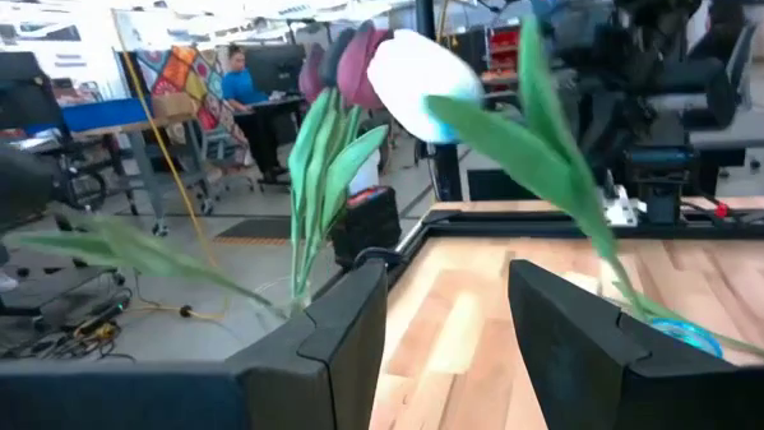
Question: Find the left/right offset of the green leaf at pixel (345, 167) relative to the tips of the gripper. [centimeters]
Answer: Left: 5.3 cm

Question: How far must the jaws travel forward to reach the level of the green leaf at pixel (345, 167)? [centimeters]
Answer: 15.5 cm

